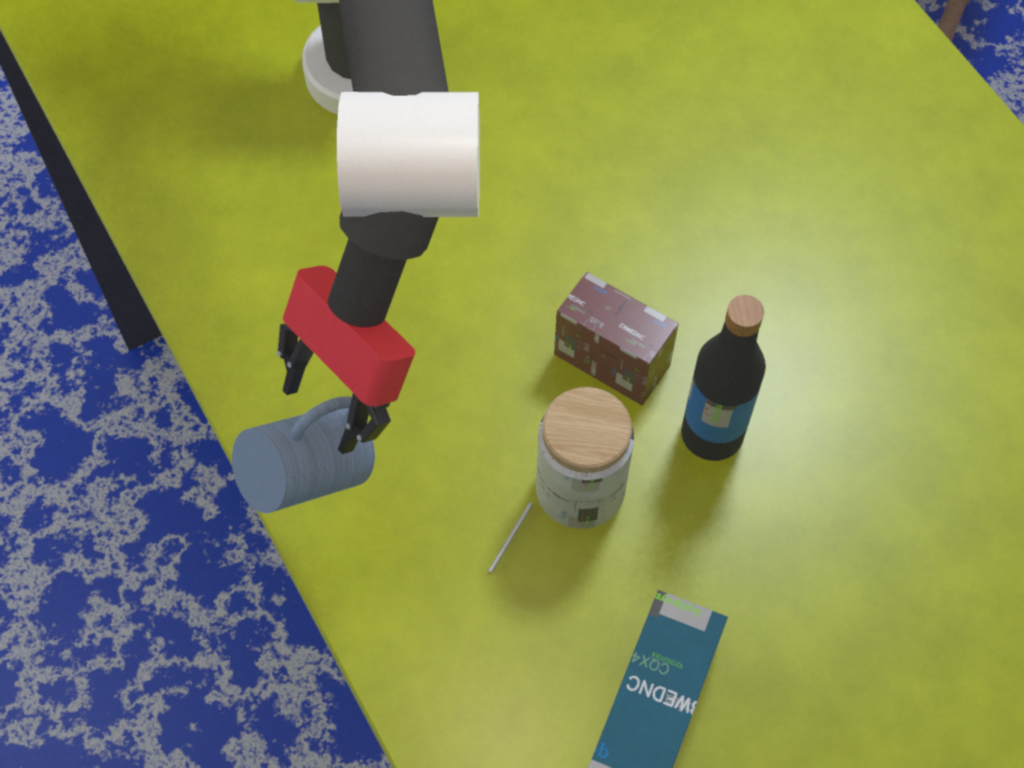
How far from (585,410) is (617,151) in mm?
395

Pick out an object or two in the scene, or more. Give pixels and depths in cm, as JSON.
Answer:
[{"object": "box", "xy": [614, 338], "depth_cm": 143.5}, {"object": "bottle", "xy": [725, 384], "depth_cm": 134.4}]

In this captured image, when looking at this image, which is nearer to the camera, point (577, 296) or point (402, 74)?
point (402, 74)

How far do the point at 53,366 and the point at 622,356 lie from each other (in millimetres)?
1420

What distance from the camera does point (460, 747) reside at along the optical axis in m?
1.349

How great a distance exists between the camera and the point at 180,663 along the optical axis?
2.348m

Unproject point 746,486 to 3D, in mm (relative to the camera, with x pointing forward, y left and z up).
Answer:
(1461, -218, -95)

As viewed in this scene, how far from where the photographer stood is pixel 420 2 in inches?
46.07

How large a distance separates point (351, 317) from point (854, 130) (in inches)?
27.02

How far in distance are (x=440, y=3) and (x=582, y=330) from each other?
1.581 feet

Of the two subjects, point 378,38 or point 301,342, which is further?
point 301,342

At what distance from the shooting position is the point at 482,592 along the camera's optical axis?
1.413m

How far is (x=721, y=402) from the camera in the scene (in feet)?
4.483

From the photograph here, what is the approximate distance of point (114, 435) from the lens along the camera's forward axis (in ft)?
8.266

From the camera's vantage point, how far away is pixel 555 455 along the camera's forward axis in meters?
1.329

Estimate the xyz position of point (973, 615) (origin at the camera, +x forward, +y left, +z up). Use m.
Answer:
(1.405, -0.413, -0.207)

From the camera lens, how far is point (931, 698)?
1.370 m

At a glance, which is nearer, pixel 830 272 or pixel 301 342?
pixel 301 342
